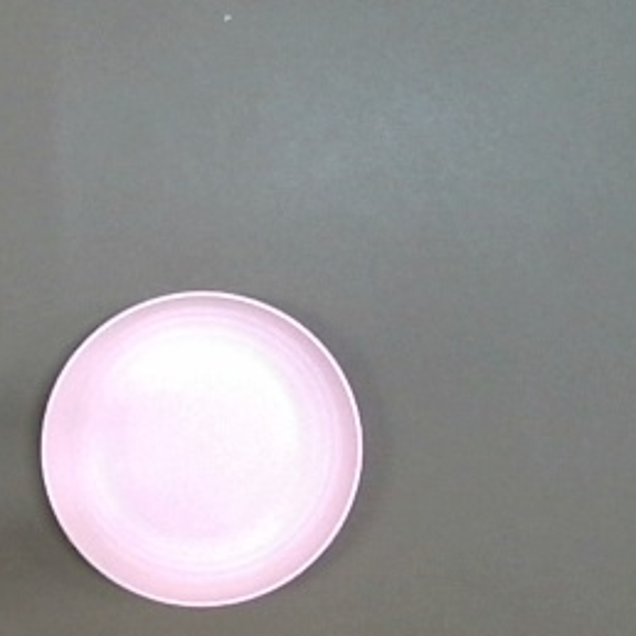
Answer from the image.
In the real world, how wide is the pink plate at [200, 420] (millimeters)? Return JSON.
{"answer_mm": 195}

